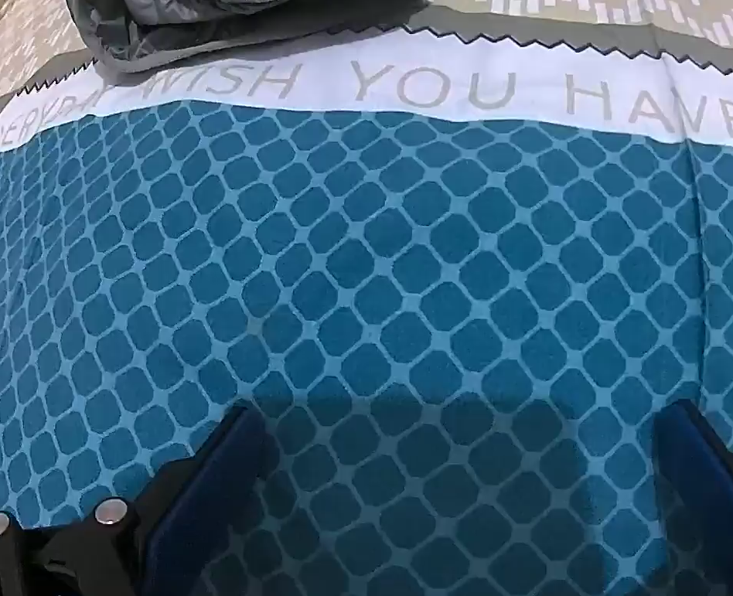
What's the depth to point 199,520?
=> 84 mm
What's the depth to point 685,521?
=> 86 mm
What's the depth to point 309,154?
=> 143 mm
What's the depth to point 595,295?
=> 111 mm
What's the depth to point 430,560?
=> 97 mm
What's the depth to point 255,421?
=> 112 mm
